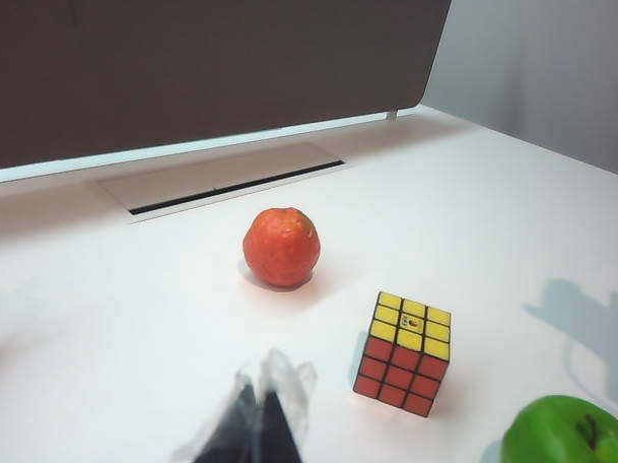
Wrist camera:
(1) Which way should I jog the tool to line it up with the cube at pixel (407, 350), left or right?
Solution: That's right.
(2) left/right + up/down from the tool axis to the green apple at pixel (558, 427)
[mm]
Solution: Shift 155 millimetres to the right and 152 millimetres down.
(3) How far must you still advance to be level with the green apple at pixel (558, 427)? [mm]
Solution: The green apple at pixel (558, 427): 110 millimetres.
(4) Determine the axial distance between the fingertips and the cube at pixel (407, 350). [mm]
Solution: 172 millimetres along the approach axis.
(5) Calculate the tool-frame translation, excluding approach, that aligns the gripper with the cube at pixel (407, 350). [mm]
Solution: Aligning the claw with the cube at pixel (407, 350) in the gripper's frame takes 81 millimetres to the right and 155 millimetres down.
